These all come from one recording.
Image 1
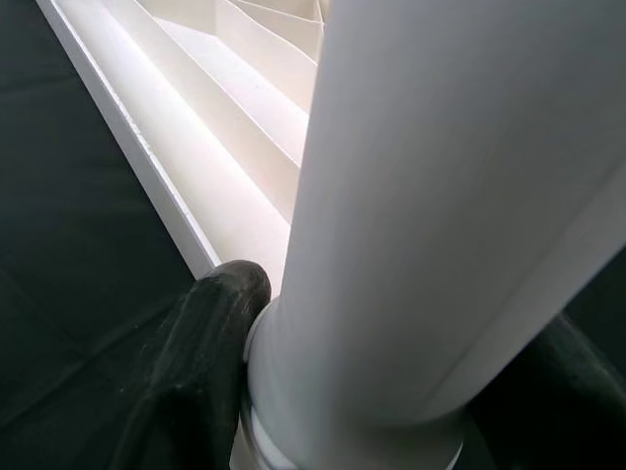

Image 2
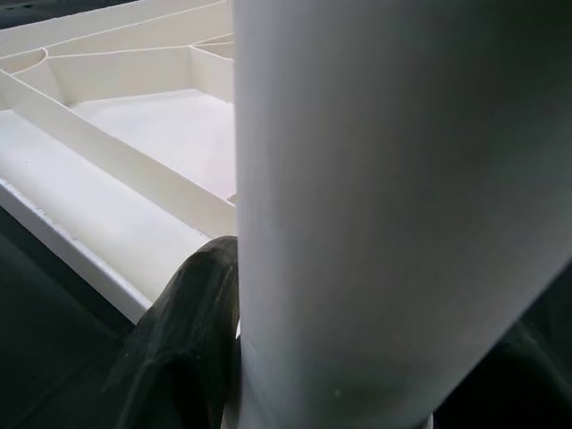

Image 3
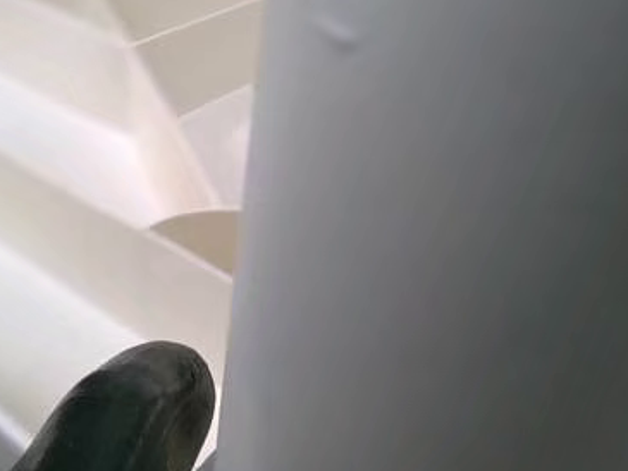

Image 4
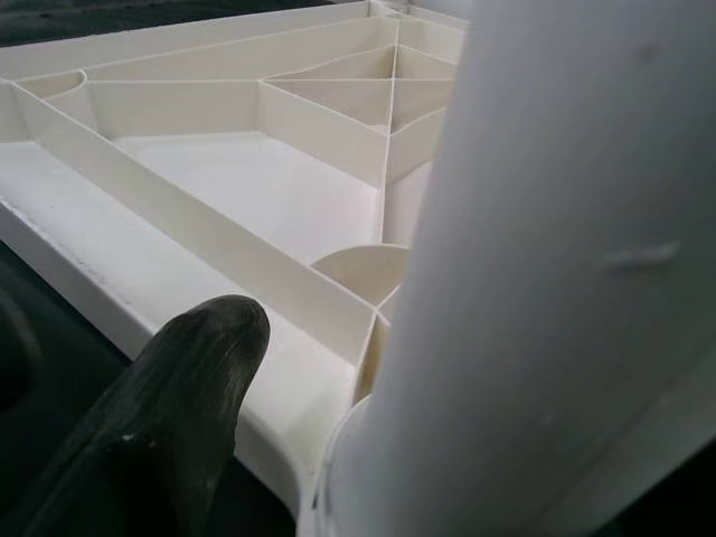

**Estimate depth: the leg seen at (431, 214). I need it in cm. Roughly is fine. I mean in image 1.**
5

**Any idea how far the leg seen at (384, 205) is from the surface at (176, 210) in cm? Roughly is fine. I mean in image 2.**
15

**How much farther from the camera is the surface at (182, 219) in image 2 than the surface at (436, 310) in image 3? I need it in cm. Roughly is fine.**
13

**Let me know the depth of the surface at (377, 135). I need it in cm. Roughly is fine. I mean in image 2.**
5

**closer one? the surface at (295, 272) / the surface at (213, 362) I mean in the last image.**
surface at (213, 362)

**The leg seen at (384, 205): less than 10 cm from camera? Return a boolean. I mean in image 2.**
true

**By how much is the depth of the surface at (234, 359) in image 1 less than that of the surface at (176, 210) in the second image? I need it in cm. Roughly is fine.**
12

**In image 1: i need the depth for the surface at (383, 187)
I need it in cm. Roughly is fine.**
5

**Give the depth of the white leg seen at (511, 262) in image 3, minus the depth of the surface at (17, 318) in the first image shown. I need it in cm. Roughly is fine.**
-11

